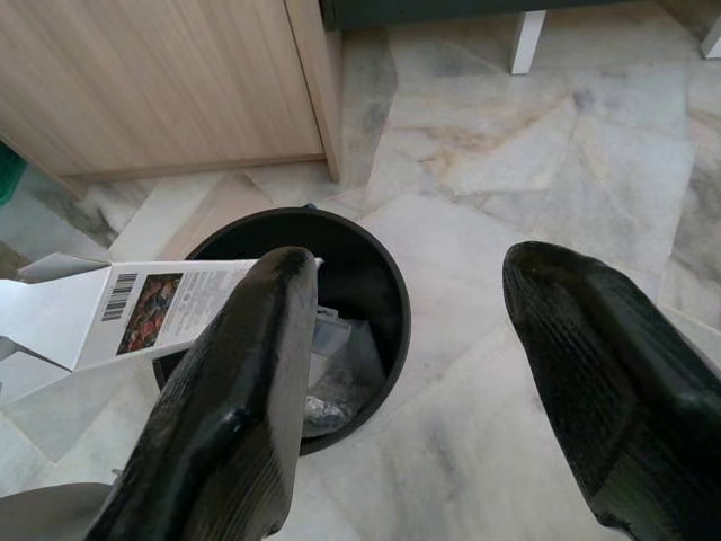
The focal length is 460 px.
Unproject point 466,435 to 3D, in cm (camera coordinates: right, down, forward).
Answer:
(16.7, 25.9, 68.6)

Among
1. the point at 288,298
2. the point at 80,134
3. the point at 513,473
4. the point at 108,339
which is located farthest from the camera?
the point at 80,134

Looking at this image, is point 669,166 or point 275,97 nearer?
point 275,97

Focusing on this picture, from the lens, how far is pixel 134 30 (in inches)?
23.02

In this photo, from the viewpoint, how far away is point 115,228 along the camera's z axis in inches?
36.13

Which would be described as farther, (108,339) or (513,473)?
(513,473)

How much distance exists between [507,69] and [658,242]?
1.449 feet

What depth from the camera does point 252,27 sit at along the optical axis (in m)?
0.583

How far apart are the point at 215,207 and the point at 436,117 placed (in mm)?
472

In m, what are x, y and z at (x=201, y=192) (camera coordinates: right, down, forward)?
(-0.314, -0.145, 0.922)

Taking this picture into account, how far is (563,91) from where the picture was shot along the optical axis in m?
0.884

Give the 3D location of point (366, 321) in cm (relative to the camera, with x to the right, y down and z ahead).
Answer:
(1.5, 8.9, 71.0)

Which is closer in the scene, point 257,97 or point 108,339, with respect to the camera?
point 108,339

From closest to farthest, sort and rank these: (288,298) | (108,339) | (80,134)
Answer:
(288,298) → (108,339) → (80,134)

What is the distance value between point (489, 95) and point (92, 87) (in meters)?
0.697

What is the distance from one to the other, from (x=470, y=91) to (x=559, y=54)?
19.6 cm

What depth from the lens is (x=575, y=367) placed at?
70mm

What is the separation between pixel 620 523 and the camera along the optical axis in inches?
2.57

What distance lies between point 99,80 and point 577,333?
770mm

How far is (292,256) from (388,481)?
2.217ft

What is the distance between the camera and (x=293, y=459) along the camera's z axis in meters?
0.076

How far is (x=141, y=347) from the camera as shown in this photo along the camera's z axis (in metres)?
0.262

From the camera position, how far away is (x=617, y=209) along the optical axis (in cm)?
78.7
